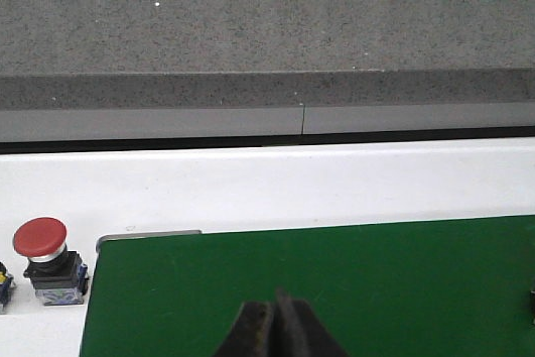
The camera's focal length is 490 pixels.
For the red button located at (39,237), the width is 36 mm.
